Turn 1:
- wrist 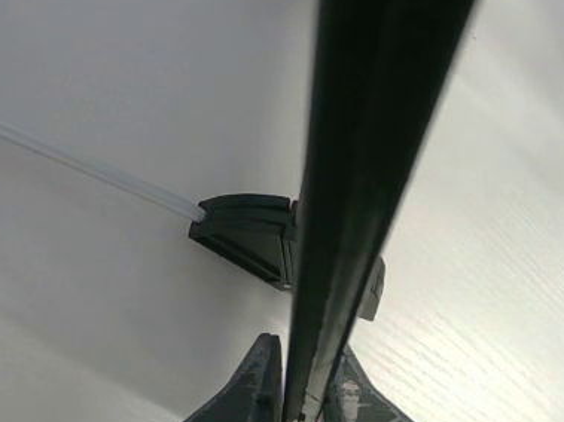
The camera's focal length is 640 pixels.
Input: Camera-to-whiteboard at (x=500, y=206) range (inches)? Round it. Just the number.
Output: 13
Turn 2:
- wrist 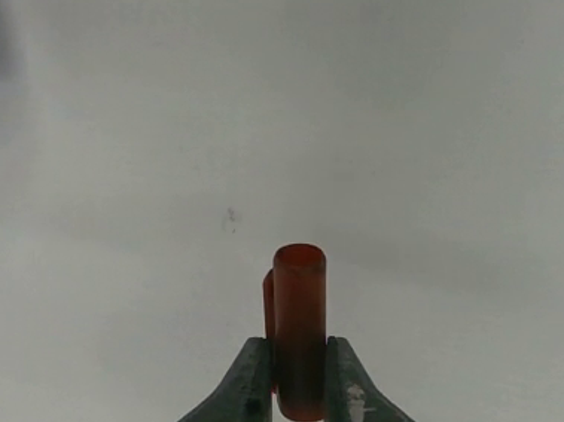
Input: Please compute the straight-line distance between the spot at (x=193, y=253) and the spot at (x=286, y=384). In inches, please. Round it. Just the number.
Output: 3
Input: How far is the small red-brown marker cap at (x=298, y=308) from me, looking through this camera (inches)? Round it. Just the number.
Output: 5
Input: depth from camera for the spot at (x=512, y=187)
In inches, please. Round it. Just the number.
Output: 6
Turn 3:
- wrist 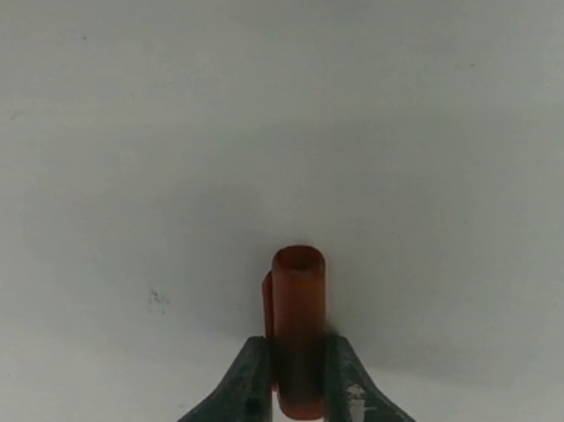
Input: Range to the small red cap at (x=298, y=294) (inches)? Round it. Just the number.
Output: 5
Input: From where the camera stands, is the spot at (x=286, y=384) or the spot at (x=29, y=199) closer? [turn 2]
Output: spot at (x=286, y=384)
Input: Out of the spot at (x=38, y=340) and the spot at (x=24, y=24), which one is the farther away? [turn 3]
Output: spot at (x=38, y=340)
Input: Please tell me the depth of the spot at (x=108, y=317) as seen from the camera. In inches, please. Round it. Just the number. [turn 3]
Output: 6
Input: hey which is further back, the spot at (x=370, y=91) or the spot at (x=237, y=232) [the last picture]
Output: spot at (x=237, y=232)
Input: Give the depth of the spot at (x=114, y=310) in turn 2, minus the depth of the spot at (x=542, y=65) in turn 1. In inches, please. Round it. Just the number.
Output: -8
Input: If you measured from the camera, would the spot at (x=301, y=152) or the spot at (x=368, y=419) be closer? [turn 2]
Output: spot at (x=368, y=419)
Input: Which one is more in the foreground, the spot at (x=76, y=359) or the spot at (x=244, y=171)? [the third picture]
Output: spot at (x=244, y=171)
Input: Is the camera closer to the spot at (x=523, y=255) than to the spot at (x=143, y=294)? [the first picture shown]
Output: no
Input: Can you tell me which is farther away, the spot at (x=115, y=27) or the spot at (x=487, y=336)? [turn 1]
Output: spot at (x=487, y=336)
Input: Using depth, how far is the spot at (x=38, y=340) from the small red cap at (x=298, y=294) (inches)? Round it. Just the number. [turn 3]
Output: 3
